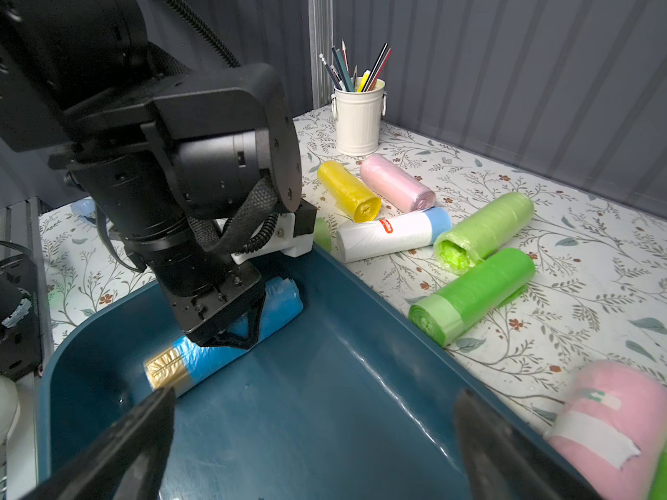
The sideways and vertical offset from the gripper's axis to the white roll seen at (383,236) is 8.1 cm right and 6.1 cm down.
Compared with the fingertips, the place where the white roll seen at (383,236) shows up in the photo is higher.
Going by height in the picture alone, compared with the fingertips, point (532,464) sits lower.
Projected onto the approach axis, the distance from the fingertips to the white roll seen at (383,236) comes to 26.1 cm.
